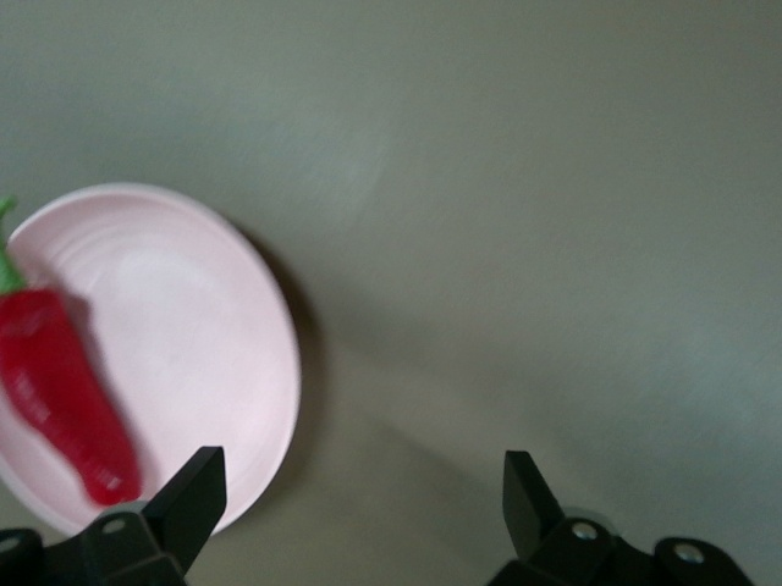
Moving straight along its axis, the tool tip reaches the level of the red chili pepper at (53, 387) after 8.4 cm.
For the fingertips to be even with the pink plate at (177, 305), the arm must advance 11.0 cm.
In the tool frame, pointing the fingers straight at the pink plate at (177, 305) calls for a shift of 11.4 cm left and 4.8 cm up.
